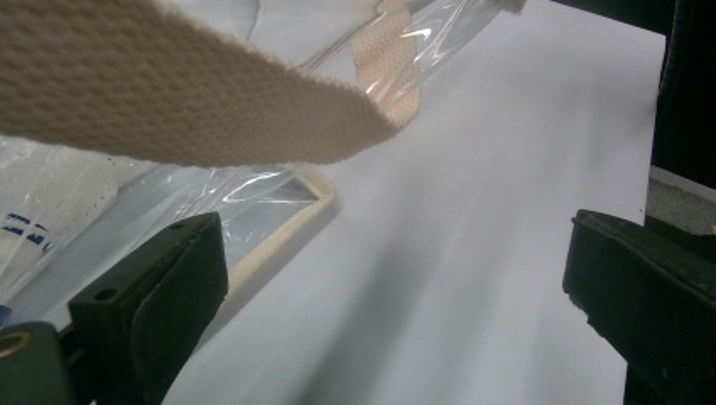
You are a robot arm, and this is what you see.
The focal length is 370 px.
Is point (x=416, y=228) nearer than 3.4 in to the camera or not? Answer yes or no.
No

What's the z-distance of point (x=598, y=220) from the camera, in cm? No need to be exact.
8 cm

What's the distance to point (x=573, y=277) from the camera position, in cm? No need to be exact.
8 cm

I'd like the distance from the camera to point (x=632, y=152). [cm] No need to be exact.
28 cm

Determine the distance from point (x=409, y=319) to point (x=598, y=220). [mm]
95 mm

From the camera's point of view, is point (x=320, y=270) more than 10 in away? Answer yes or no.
No

